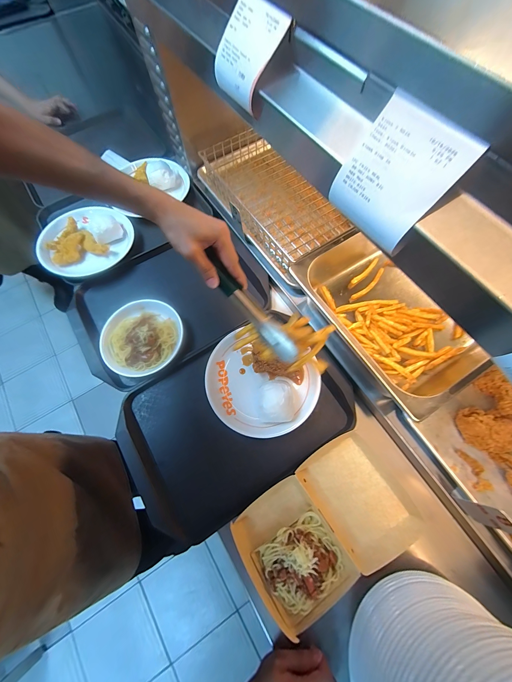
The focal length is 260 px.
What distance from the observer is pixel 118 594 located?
106.7 cm

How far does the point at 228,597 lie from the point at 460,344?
4.090 feet

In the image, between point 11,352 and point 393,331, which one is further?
point 11,352

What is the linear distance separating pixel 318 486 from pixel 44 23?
1967 mm

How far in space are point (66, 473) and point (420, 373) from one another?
2.228 ft

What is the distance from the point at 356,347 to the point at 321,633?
0.460 m

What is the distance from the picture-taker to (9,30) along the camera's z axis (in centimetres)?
107.9

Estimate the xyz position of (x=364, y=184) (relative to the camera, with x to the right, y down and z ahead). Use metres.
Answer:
(0.086, -0.125, 0.206)

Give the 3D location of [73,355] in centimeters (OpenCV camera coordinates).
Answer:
(-99.5, 7.7, 141.0)

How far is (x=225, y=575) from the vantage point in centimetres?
104.8

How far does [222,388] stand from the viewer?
522 millimetres

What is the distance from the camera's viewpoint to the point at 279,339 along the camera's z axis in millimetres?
370

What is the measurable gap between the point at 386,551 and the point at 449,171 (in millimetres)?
511

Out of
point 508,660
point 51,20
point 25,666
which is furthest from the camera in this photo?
point 51,20

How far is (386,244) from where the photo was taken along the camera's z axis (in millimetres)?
205

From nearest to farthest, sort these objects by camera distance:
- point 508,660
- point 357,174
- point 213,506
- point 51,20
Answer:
1. point 357,174
2. point 508,660
3. point 213,506
4. point 51,20

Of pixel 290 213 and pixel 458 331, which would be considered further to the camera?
pixel 290 213

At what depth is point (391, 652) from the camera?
30.6cm

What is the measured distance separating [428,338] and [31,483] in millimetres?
736

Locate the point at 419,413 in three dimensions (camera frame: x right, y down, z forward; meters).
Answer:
(0.235, 0.104, 0.372)

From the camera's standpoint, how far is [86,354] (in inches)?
21.40

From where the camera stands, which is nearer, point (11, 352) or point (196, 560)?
point (196, 560)

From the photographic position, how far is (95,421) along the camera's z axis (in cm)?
128.7
